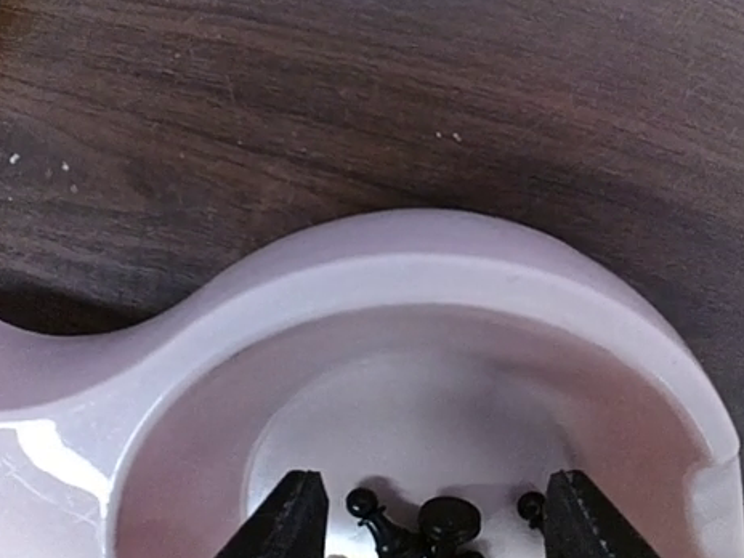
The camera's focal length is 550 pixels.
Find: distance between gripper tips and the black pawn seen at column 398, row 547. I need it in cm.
Close to 4.3 centimeters.

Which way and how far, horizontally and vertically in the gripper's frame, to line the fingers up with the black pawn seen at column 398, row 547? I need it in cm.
Move the gripper 0.9 centimeters to the left and 4.0 centimeters down.

